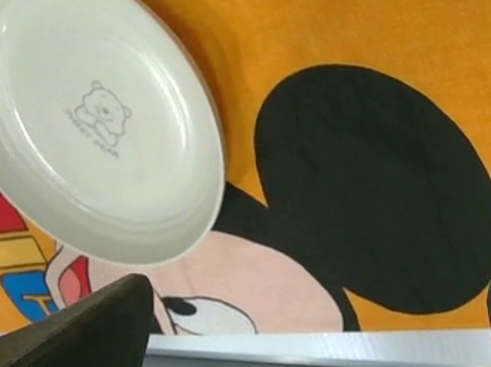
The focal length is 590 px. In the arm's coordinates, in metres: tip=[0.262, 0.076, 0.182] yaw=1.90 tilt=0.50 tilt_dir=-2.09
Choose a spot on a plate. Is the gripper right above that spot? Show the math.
Plate: at (84, 107)
Going straight down, the gripper lands at: (439, 89)
Offset right in the picture ≈ -0.221 m
Offset up in the picture ≈ -0.037 m
Picture right, in the arm's axes = (cos(yaw), sin(yaw)) = (cos(1.90), sin(1.90)) = (-0.323, 0.946)
Picture up, in the arm's axes = (-sin(yaw), cos(yaw)) = (-0.946, -0.323)
Move = offset right × picture right + offset up × picture up = -0.221 × (-0.323, 0.946) + (-0.037) × (-0.946, -0.323) = (0.106, -0.197) m
Goal = tip + move = (0.262, 0.076) + (0.106, -0.197) = (0.368, -0.121) m
Length of the move = √(0.106² + (-0.197)²) = 0.224 m
Lined up (within 0.02 m)? 0.224 ≥ 0.02, so no
